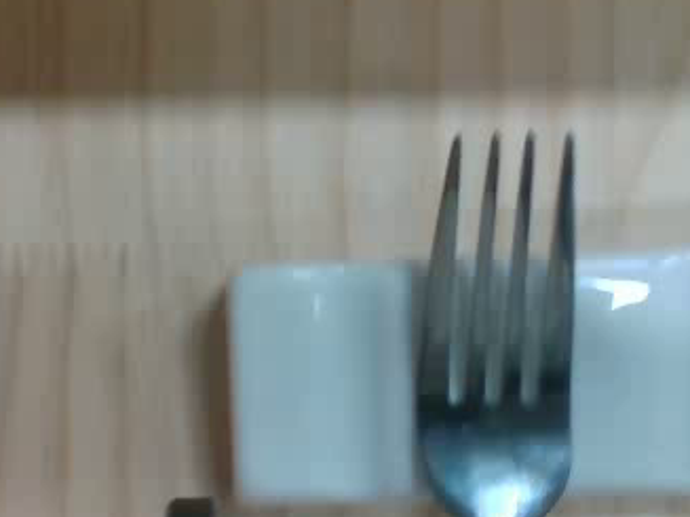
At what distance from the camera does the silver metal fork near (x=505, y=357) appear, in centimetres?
Depth: 22.8 cm.
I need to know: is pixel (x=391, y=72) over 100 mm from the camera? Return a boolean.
true
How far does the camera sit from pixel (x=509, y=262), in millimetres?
Somewhere near 230 mm.
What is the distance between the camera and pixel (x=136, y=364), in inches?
9.9 in, roughly.
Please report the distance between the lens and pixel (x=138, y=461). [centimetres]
Depth: 24.7 cm.
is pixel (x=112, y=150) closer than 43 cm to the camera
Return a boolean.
true
